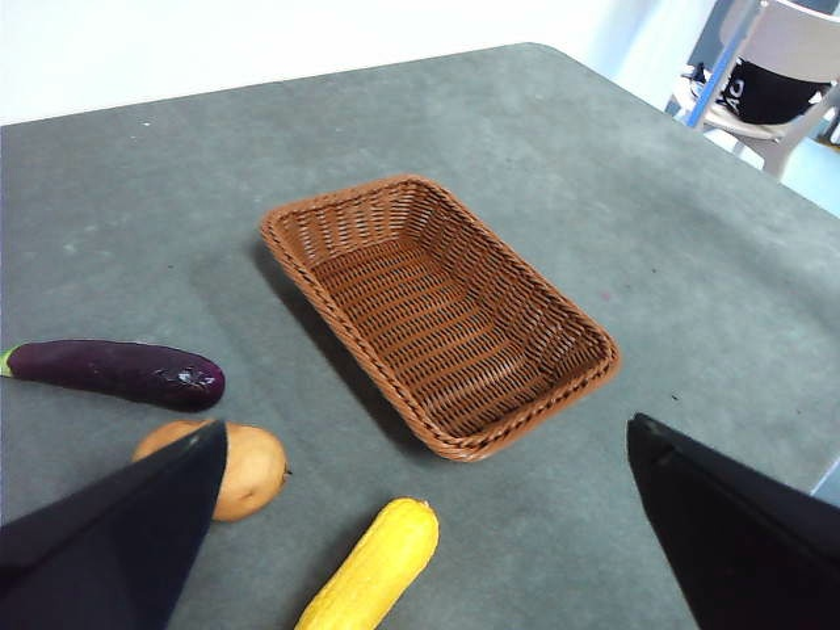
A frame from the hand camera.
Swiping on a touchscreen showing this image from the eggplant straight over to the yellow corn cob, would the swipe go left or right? Right.
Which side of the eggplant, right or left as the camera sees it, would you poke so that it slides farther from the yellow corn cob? Right.
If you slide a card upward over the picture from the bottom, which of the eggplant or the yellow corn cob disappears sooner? The yellow corn cob.
